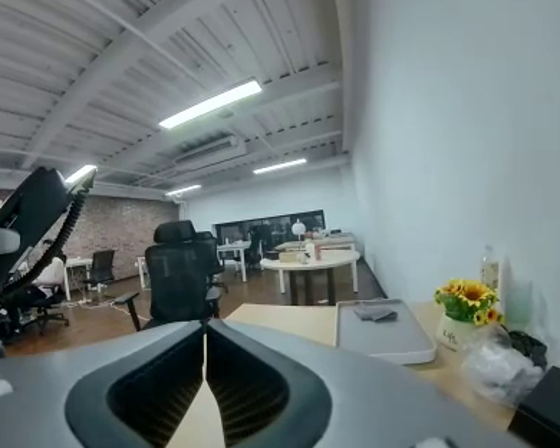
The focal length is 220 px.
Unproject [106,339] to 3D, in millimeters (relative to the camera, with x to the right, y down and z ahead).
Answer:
(-1879, 1401, 1800)

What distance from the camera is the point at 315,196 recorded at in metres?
5.11

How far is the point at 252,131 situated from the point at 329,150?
2.05 metres

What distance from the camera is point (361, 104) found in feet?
8.17

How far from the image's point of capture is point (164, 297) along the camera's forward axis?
1.41m

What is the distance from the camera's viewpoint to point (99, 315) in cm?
241.2

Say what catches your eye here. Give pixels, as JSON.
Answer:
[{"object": "handset", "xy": [33, 211]}]

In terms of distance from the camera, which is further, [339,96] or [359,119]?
[339,96]

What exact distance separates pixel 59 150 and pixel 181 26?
11.830ft

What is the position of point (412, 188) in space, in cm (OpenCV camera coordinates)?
(93.9, -23.2, 150.6)

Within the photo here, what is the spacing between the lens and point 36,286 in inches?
60.72

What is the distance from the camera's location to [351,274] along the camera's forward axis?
3.98 m

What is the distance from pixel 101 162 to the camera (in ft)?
11.81

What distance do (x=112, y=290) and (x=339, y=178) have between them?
18.532 feet

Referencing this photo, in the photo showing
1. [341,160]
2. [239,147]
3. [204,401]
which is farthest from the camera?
[341,160]

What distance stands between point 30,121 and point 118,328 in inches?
129.64

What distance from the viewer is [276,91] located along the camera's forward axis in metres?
2.68

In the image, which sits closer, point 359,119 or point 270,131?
point 359,119
